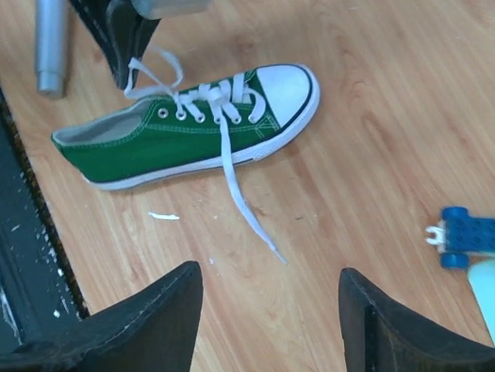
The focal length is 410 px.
1. With only leftward moves allowed in the camera's view, which of the shoe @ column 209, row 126 or the white toe cap @ column 284, row 79 should be moved to close the gap between them?
the white toe cap
2. If the white toe cap @ column 284, row 79 were moved slightly leftward in the frame, would it get farther from the shoe in the image?
no
